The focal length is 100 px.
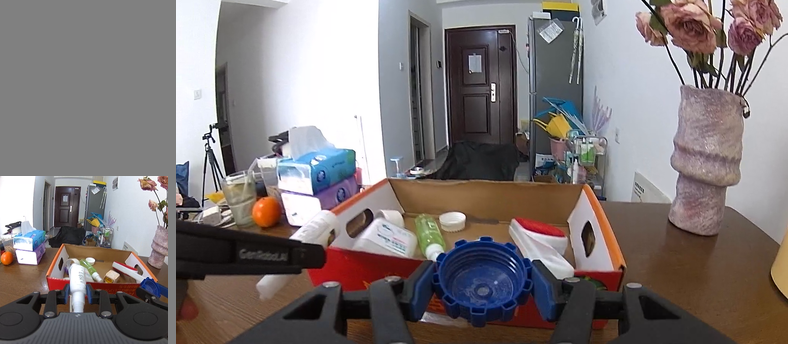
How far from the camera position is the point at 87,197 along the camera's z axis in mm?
2399

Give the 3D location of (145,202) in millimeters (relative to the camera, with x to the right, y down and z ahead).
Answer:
(742, -682, 832)

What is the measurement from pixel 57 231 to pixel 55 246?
261.6 cm

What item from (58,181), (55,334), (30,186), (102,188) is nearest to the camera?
(55,334)

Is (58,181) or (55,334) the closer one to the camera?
(55,334)

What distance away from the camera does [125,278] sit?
34.5cm

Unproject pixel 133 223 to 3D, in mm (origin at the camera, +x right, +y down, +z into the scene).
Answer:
(699, -514, 1171)

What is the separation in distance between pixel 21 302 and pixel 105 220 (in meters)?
2.688

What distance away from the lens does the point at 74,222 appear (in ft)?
14.075

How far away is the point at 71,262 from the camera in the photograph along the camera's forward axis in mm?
322

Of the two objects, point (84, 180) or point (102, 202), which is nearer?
point (102, 202)

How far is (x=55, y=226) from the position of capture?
170.38 inches

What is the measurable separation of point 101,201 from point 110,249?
2.672 m

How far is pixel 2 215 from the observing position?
190.2cm

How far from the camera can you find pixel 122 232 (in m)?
1.532

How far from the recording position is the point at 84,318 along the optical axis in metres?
0.054

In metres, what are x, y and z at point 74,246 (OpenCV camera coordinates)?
(-0.043, -0.058, 0.410)

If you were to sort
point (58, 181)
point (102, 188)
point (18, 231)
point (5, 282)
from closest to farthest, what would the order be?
point (5, 282) < point (18, 231) < point (102, 188) < point (58, 181)

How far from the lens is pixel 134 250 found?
1138 mm

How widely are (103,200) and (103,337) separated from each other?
9.996 feet

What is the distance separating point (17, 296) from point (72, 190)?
4650mm

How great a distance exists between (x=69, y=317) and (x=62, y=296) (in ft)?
0.137

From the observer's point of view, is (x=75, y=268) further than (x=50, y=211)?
No
